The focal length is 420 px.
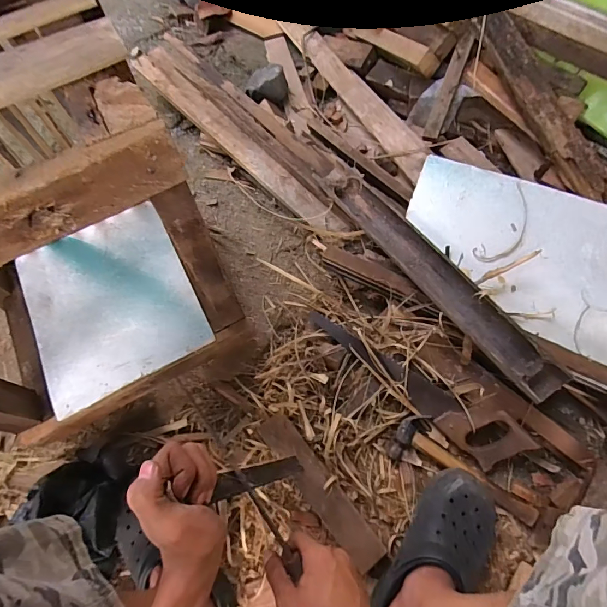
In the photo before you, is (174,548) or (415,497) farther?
(415,497)

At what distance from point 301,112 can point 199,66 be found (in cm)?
28.4

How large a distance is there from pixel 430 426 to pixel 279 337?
0.33 metres

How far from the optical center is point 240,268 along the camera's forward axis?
90.2cm

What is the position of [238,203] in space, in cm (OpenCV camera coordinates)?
(-15.2, -23.3, 96.8)

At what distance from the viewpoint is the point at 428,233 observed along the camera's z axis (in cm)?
80.2

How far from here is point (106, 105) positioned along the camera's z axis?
1.104ft

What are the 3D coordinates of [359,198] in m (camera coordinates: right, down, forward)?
(0.114, -0.215, 0.850)

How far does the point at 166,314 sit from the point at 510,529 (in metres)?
0.68

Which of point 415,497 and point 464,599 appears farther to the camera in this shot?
point 415,497

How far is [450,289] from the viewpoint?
0.74 metres

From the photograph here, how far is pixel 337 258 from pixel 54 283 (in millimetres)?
537

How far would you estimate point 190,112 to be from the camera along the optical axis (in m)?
1.02

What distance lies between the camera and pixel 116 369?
2.308 ft

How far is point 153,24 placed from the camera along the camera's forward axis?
49.50 inches

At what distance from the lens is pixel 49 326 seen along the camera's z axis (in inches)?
29.64

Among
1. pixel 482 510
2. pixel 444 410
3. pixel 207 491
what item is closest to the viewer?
pixel 207 491

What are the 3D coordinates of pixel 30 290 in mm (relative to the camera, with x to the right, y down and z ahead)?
(-515, -25, 786)

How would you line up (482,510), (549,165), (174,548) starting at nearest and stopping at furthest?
(174,548)
(482,510)
(549,165)

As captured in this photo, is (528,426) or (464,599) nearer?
(464,599)

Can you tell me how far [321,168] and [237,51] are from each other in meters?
0.55

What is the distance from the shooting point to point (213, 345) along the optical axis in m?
0.72

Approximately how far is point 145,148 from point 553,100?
2.737 feet
